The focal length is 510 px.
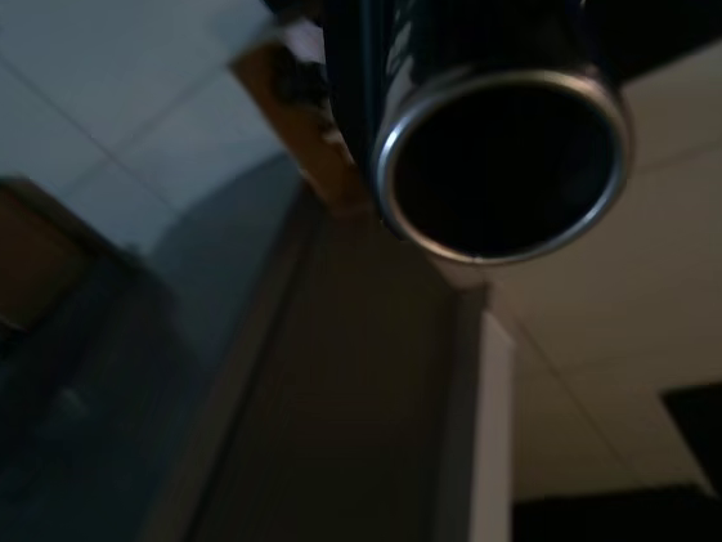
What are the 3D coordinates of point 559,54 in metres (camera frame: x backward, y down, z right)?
(-0.071, -0.030, 0.027)

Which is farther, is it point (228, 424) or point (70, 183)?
point (70, 183)

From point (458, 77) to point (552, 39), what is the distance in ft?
0.049

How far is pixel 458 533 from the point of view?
0.826 metres

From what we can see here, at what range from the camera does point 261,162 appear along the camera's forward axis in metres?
1.048

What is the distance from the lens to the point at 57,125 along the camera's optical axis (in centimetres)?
108.9

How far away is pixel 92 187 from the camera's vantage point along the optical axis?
1.204 metres

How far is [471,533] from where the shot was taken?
2.674 ft

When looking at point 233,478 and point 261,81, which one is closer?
point 233,478

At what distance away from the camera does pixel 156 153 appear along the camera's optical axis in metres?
1.095

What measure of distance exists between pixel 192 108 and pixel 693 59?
85.8 cm

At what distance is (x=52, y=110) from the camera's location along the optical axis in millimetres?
1062

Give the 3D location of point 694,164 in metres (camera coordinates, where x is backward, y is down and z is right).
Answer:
(-0.877, -0.188, 0.586)

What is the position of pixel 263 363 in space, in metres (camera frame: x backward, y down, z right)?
(-0.660, 0.121, -0.127)

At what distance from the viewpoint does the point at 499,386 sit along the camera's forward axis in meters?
1.057

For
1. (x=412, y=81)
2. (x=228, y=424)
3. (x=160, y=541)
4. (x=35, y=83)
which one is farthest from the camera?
(x=35, y=83)

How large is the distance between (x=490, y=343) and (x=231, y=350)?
63.1 centimetres

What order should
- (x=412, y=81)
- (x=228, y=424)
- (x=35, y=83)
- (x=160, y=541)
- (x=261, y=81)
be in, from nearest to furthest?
(x=412, y=81)
(x=160, y=541)
(x=228, y=424)
(x=261, y=81)
(x=35, y=83)

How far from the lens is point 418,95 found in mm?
74

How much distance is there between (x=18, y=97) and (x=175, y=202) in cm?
35.1

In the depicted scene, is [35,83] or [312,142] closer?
[312,142]

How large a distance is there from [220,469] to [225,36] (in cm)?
69.3

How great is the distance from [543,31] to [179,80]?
3.288 feet
